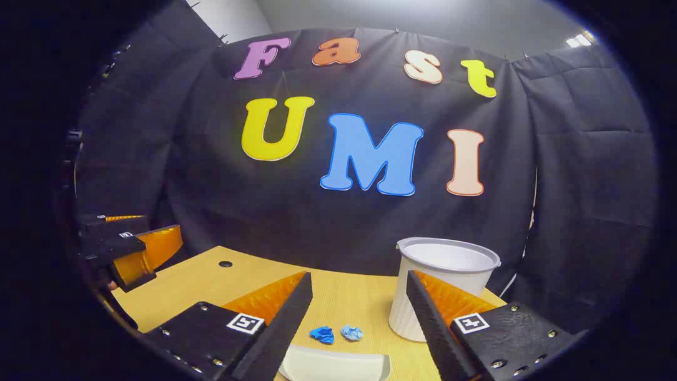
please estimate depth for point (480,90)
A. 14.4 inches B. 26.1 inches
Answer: B.
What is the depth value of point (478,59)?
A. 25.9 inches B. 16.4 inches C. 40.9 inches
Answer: A.
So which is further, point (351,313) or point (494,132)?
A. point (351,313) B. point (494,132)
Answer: B.
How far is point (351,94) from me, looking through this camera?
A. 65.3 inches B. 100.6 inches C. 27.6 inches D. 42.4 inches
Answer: C.
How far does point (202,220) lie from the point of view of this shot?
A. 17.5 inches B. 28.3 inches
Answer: B.
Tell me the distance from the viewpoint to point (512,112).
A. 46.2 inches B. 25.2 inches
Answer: B.
